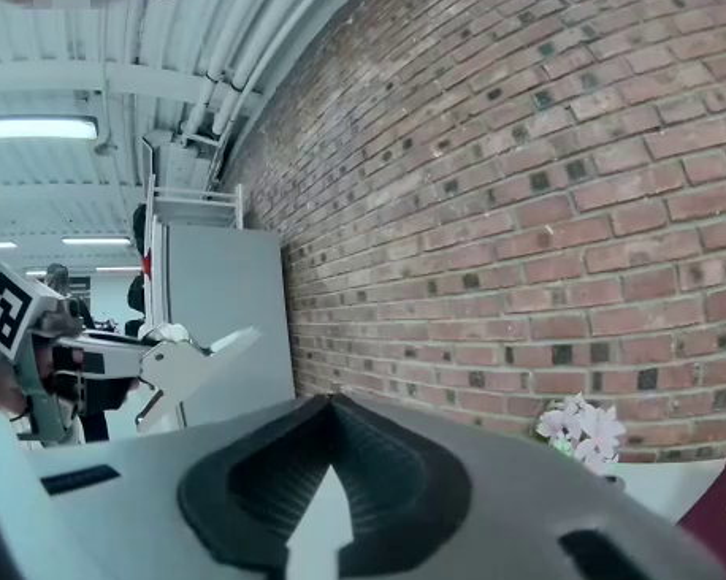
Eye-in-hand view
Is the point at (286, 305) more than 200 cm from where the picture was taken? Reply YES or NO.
NO
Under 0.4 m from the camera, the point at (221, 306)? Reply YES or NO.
NO
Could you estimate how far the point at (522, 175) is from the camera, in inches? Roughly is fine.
About 17 in from the camera.
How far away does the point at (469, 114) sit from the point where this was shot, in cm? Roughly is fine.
49 cm or so.
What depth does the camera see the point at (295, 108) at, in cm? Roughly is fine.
Somewhere near 103 cm.
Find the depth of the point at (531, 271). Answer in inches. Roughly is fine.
The point at (531, 271) sits about 18 in away.
